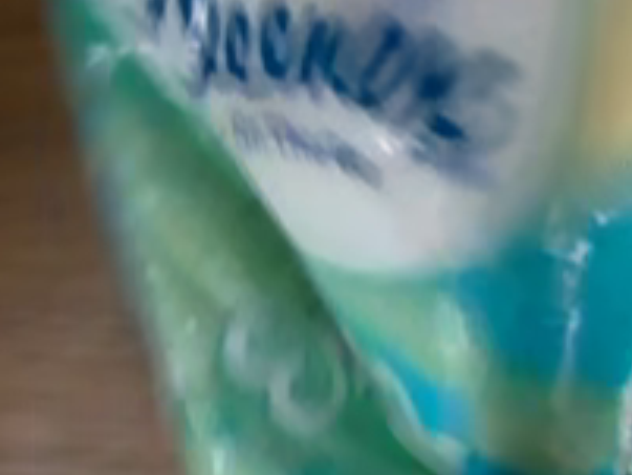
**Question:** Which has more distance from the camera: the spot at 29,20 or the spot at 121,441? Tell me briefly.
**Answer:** I think the spot at 121,441.

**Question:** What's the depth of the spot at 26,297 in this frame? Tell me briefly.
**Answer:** Approximately 12.4cm.

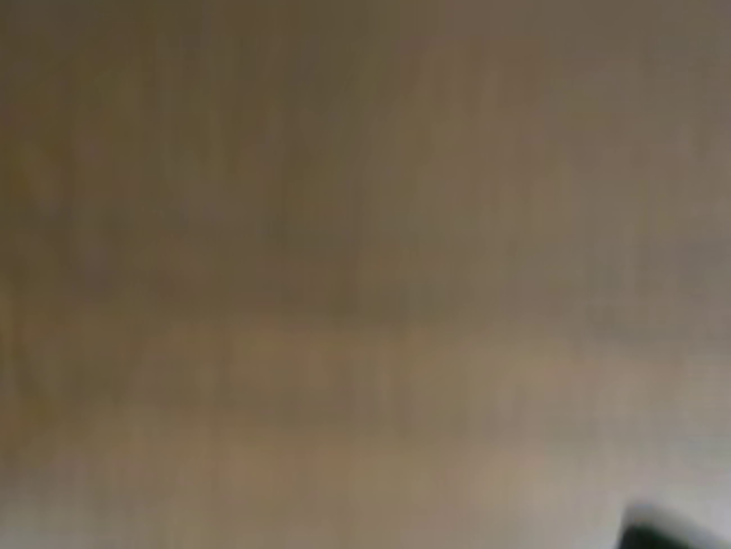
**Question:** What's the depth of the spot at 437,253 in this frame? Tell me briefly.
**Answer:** Approximately 33.7cm.

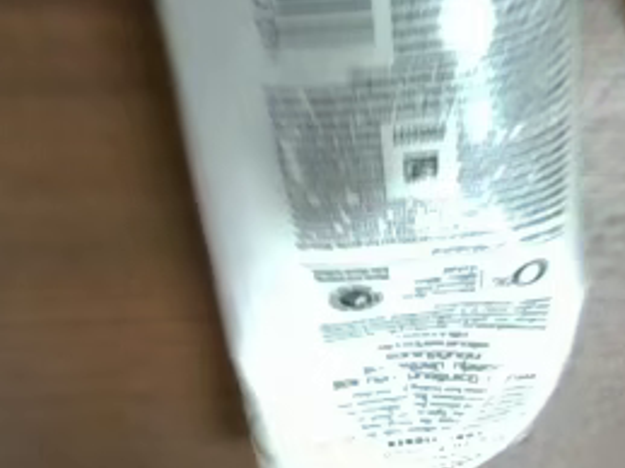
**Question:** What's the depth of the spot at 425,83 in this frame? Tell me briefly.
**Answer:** Approximately 9.3cm.

